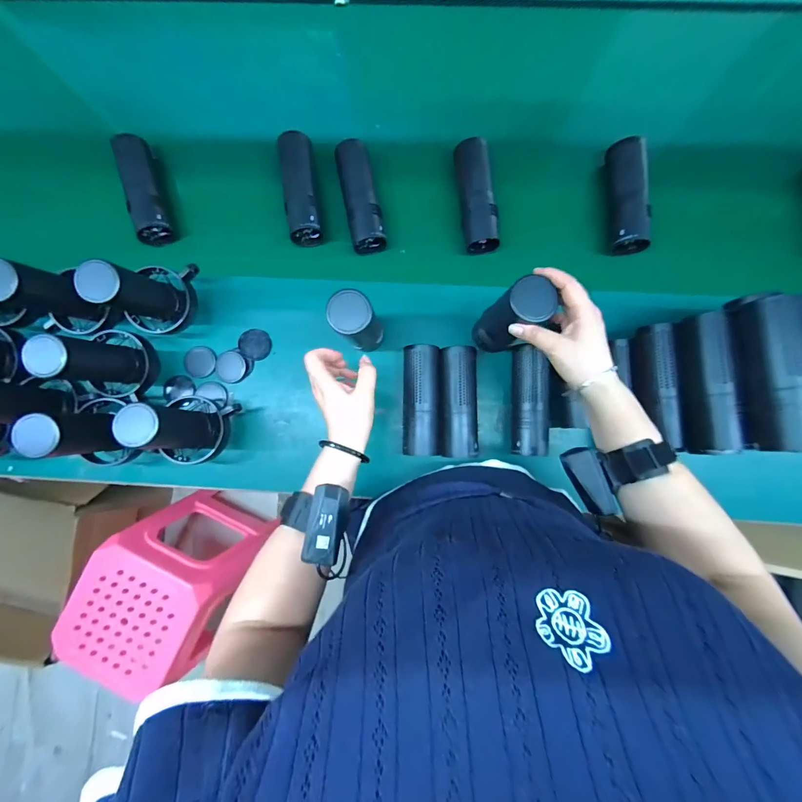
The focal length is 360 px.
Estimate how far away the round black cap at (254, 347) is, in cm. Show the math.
Edges: (237, 345), (272, 345)
Physical size ≈ 5.7 cm
Apparent size = 272 − 237 = 35 px
Distance = focal length × physical size / apparent size = 360 × 5.7 / 35 = 58.6 cm
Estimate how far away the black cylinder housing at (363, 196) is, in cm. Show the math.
Edges: (349, 138), (373, 253)
Physical size ≈ 18.7 cm
Apparent size = √((373 − 349)² + (253 − 138)²) = 117 px
Distance = focal length × physical size / apparent size = 360 × 18.7 / 117 = 57.5 cm
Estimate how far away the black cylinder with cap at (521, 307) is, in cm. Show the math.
Edges: (481, 350), (552, 283)
Physical size ≈ 12.5 cm
Apparent size = √((552 − 481)² + (350 − 283)²) = 98 px
Distance = focal length × physical size / apparent size = 360 × 12.5 / 98 = 45.9 cm
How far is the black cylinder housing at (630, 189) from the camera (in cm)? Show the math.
Edges: (626, 137), (631, 254)
Physical size ≈ 18.1 cm
Apparent size = √((631 − 626)² + (254 − 137)²) = 117 px
Distance = focal length × physical size / apparent size = 360 × 18.1 / 117 = 55.7 cm
